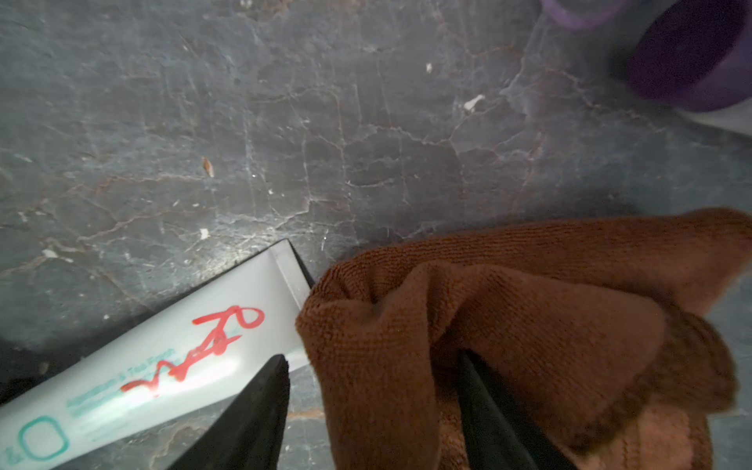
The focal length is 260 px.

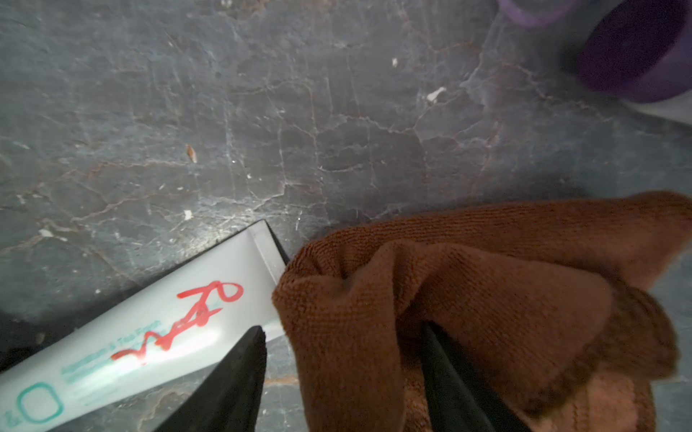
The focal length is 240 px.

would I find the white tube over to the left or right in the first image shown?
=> left
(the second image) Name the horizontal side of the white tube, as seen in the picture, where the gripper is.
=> right
